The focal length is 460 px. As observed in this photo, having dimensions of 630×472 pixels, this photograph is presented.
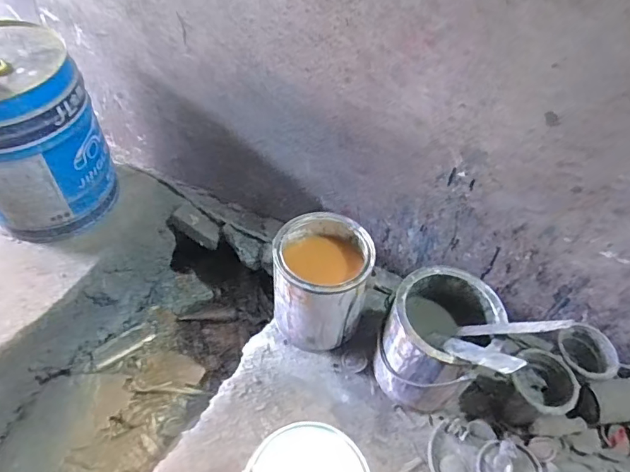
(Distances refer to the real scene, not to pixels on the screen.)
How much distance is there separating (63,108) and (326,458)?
2.421ft

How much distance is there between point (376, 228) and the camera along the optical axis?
0.921 meters

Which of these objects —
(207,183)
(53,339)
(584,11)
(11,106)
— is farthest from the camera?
(207,183)

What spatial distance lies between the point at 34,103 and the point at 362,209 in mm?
611

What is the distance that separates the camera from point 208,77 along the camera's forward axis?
869 millimetres

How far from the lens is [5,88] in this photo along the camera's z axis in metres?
0.785

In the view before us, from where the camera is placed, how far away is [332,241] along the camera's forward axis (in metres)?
0.864

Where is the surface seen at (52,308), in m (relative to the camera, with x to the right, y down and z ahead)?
(-0.521, 0.145, 0.920)

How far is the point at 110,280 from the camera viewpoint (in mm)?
1037

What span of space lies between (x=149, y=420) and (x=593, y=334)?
2.872 ft

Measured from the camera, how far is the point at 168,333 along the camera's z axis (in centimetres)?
115.4

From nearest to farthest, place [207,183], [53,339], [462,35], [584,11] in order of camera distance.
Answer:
[584,11] < [462,35] < [53,339] < [207,183]

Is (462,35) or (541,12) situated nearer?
(541,12)

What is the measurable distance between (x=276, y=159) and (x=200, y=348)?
0.503m

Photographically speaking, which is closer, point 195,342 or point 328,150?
point 328,150

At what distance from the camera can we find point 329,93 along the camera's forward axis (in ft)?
2.451

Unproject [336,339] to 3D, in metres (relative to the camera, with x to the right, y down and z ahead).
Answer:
(0.038, 0.187, 0.833)

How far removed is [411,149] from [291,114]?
22.5cm

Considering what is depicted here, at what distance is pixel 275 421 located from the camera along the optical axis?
0.774 m

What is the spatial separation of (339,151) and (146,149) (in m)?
0.564

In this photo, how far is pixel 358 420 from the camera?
779 mm

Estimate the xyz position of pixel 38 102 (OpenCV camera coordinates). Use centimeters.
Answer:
(-47.8, -23.1, 80.0)

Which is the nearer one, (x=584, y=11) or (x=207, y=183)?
(x=584, y=11)
